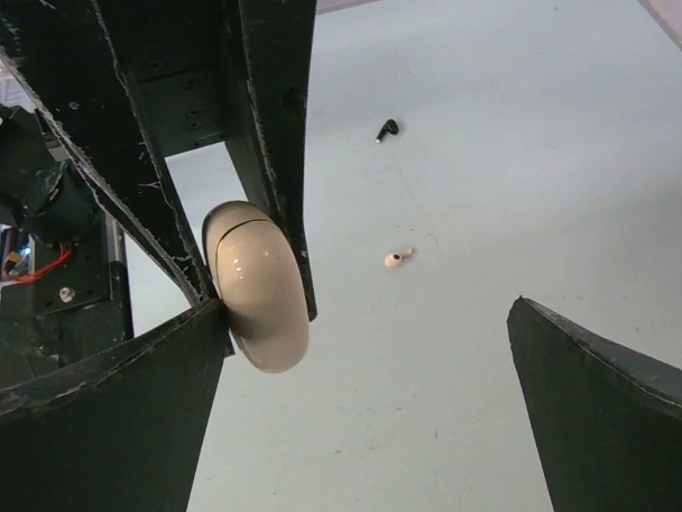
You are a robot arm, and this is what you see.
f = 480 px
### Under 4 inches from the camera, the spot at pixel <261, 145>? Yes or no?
No

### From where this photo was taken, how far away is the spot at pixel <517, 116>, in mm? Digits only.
553

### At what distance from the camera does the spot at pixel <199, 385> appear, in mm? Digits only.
126

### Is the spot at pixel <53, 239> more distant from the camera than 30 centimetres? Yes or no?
Yes

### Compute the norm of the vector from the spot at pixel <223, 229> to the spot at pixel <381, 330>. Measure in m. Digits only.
0.329

